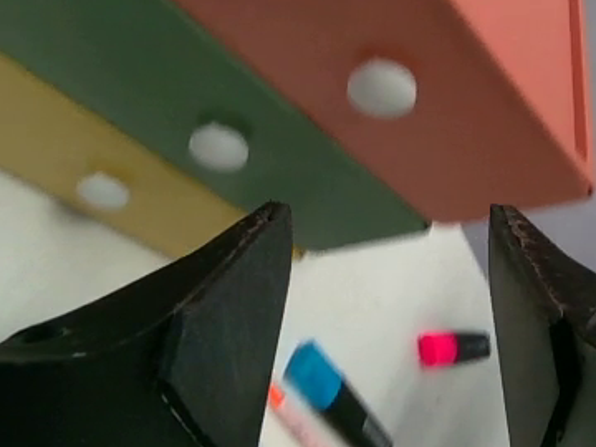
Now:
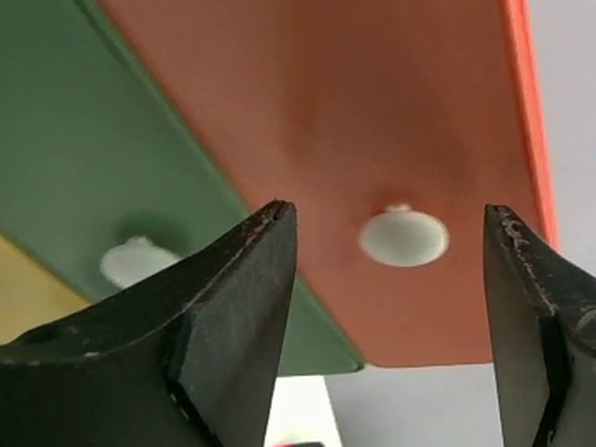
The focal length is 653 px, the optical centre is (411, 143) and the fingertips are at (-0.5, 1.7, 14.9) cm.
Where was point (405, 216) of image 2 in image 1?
[375, 69]
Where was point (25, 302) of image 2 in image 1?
[160, 190]
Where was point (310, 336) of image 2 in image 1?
[368, 199]
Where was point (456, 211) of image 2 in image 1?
[414, 56]
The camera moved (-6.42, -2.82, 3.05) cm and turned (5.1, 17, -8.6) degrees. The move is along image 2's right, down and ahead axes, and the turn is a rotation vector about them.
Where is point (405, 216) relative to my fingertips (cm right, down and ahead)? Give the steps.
Same point in image 1: (375, 69)
Lens distortion: small
Without the rotation = (375, 69) rotated by (-5.1, -17, 8.6) degrees = (181, 105)
Shift in x = 181 - 405 = -224 px
Pixels from centre = 181 - 411 = -230 px
Depth = (focal length * move right - pixels from centre * move ahead) / shift = (653 * (-6.42) - (-230) * 3.05) / (-224) = (-4192.26 - (-701.5)) / (-224) = -3490.76 / (-224) = 15.6 cm
Right of the camera = (x - centre x) * depth / focal length = (405 - 411) * 15.6 / 653 = -0.1 cm
Down from the camera = (y - centre y) * depth / focal length = (216 - 143) * 15.6 / 653 = 1.7 cm
From the fingertips = (right, down, depth) - fingertips = (-0.1, 1.7, 15.6) - (-0.5, 1.7, 14.9) = (0.4, 0.0, 0.7) cm
Between the fingers? yes
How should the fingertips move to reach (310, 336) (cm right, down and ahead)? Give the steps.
Same point in image 1: (368, 199)
Lens distortion: small
Without the rotation = (368, 199) rotated by (-5.1, -17, 8.6) degrees = (149, 241)
Shift in x = 149 - 310 = -161 px
Pixels from centre = 149 - 411 = -262 px
Depth = (focal length * move right - pixels from centre * move ahead) / shift = (653 * (-6.42) - (-262) * 3.05) / (-161) = (-4192.26 - (-799.1)) / (-161) = -3393.16 / (-161) = 21.1 cm
Right of the camera = (x - centre x) * depth / focal length = (310 - 411) * 21.1 / 653 = -3.3 cm
Down from the camera = (y - centre y) * depth / focal length = (336 - 143) * 21.1 / 653 = 6.2 cm
From the fingertips = (right, down, depth) - fingertips = (-3.3, 6.2, 21.1) - (-0.5, 1.7, 14.9) = (-2.8, 4.5, 6.2) cm
Between the fingers? no
